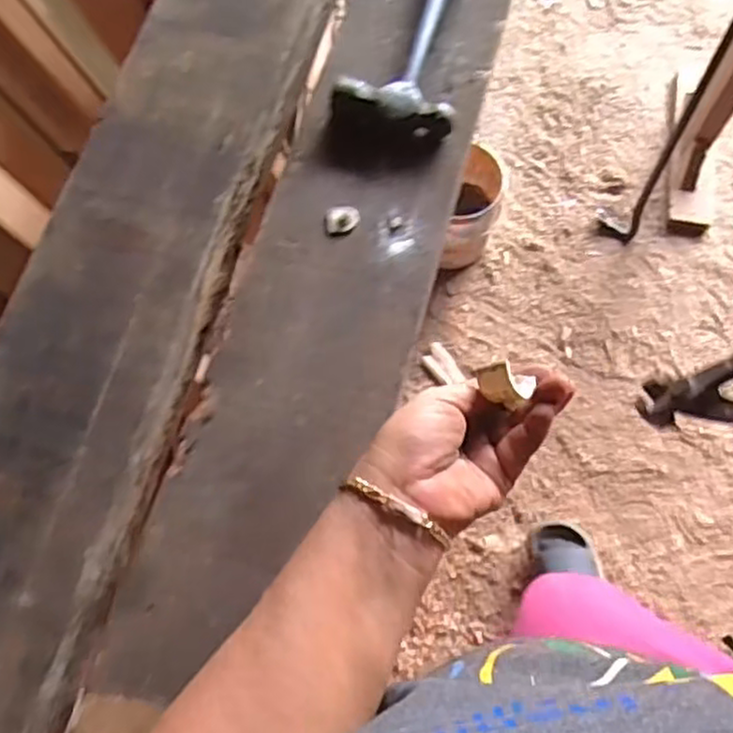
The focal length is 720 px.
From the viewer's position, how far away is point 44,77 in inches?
43.69

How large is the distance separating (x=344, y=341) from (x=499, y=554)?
0.830 m

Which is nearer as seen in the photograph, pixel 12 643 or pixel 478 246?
pixel 12 643

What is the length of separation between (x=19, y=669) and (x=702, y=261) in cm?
138.5

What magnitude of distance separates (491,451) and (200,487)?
0.666 ft

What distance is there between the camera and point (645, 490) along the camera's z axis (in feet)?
4.225

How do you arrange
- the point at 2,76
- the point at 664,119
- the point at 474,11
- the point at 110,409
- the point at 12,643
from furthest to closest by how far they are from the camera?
the point at 664,119, the point at 2,76, the point at 474,11, the point at 110,409, the point at 12,643

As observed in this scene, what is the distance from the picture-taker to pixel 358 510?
35.3 centimetres

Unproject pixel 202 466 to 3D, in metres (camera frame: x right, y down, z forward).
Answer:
(-0.111, 0.068, 0.489)

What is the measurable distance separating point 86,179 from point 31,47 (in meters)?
0.657

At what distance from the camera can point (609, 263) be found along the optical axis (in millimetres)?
1433

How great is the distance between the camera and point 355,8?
636mm

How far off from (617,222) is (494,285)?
0.928 ft

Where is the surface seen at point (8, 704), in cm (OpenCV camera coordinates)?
(-21.6, 20.4, 43.5)

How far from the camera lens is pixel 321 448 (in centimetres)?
49.2

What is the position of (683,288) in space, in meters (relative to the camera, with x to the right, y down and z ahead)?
(0.620, -0.153, 1.410)

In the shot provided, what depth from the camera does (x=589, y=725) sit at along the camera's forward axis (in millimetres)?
226

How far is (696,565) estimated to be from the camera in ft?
4.074

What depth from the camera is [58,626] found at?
0.458 meters

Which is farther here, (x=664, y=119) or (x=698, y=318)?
(x=664, y=119)

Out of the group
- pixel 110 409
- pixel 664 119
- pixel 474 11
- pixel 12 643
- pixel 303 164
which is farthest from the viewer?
pixel 664 119

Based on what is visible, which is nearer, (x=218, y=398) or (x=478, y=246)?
(x=218, y=398)

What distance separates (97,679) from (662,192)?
1383 mm
